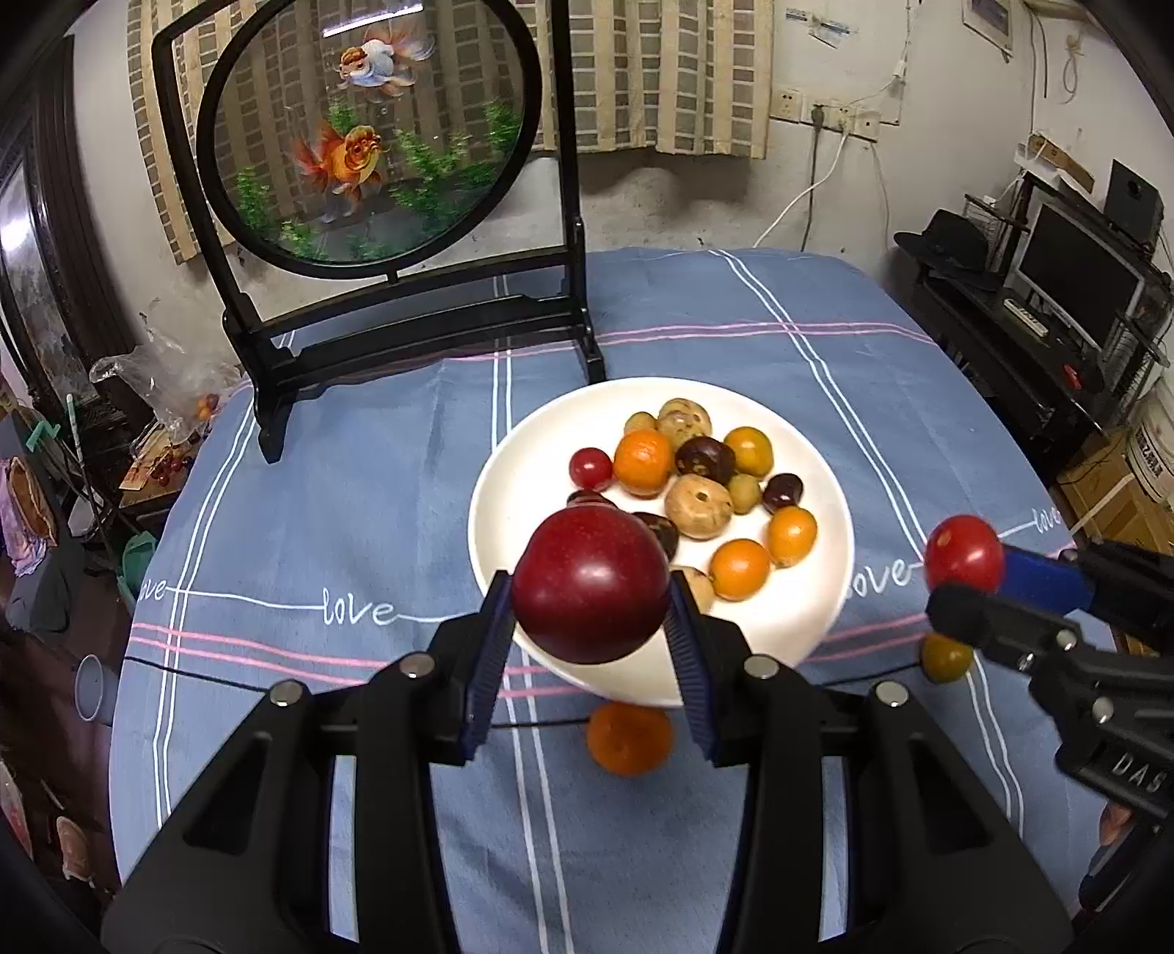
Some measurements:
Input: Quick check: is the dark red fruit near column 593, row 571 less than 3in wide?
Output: yes
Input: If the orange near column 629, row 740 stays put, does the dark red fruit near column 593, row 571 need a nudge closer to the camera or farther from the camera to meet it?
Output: farther
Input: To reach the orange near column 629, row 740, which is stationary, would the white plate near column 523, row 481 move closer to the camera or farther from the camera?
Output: closer
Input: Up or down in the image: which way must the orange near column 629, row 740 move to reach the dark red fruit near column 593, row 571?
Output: up
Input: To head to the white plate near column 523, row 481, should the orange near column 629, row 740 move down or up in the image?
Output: up
